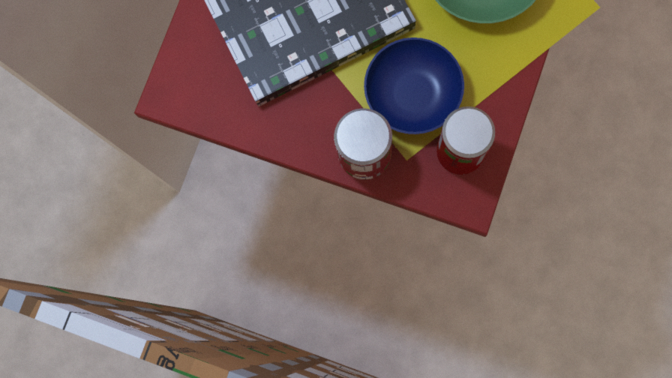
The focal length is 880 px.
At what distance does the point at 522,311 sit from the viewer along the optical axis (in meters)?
2.079

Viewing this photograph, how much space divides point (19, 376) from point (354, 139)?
4.497 ft

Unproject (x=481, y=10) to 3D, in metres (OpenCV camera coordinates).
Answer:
(0.205, -0.252, 1.238)

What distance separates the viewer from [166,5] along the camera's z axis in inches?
65.53

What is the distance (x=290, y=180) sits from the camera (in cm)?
216.2

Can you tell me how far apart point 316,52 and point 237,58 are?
0.361ft

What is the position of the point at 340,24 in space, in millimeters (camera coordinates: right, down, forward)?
(7, -229, 1223)

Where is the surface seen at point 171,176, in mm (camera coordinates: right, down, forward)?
(-386, -29, 2060)

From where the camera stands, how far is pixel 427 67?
123.1cm

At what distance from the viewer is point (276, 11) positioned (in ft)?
4.038

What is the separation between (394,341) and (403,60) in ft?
3.317

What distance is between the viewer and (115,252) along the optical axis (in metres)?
2.154

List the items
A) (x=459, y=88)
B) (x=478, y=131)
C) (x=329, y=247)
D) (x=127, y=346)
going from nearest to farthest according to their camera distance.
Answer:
(x=127, y=346) < (x=478, y=131) < (x=459, y=88) < (x=329, y=247)

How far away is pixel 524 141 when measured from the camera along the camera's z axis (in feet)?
7.049

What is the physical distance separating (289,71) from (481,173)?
0.985 ft

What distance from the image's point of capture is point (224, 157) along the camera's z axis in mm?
2181

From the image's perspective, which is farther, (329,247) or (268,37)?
(329,247)

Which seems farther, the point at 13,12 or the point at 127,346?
the point at 13,12

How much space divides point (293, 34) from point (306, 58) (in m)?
0.039

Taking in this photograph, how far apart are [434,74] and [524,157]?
97.1cm

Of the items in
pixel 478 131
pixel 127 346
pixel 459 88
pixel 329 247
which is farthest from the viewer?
pixel 329 247

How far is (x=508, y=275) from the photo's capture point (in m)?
2.095

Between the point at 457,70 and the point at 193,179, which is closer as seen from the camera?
the point at 457,70
